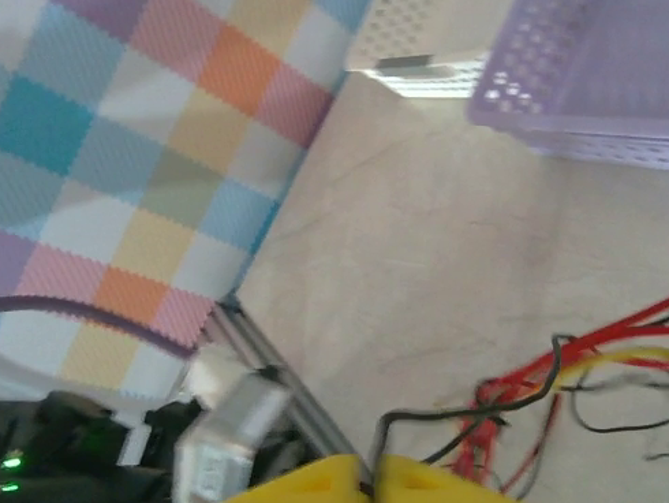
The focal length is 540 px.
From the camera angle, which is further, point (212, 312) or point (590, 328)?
point (212, 312)

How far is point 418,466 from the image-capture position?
82mm

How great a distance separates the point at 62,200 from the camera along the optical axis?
0.672 meters

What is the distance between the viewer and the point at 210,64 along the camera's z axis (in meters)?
0.704

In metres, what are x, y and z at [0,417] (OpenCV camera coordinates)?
(-0.196, 0.098, 0.316)

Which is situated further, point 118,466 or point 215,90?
point 215,90

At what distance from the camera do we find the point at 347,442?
490mm

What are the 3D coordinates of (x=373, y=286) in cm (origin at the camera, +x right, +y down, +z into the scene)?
(4.0, 3.6, 54.1)

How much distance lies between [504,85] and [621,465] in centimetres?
27.6

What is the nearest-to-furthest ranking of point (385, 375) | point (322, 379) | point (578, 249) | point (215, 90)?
point (578, 249)
point (385, 375)
point (322, 379)
point (215, 90)

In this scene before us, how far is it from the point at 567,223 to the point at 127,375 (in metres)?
0.646

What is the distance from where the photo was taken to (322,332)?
58.0 cm

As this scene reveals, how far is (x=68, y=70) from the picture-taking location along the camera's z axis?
2.080 feet

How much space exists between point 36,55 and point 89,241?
8.71 inches

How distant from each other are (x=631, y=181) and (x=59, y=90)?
602 millimetres

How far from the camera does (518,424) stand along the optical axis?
364 mm

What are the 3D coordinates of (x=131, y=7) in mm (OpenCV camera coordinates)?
(-234, -281, 643)

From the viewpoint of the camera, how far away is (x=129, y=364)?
778 mm

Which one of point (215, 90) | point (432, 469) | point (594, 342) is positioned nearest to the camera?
point (432, 469)

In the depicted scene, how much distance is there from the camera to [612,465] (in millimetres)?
307

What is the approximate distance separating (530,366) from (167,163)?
0.535 metres

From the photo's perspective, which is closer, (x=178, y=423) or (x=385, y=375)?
(x=178, y=423)

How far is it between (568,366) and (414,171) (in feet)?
0.890
